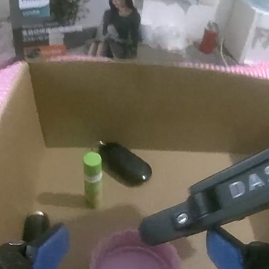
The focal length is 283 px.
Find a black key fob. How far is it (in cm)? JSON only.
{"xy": [125, 164], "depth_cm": 28.6}
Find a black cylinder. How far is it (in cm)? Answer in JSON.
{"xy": [34, 224], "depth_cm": 22.2}
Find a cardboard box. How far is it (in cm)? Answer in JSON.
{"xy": [167, 111], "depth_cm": 28.1}
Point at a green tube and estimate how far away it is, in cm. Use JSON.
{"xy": [92, 180], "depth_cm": 23.1}
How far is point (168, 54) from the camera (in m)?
1.384
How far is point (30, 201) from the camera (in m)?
0.242
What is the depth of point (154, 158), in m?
0.311
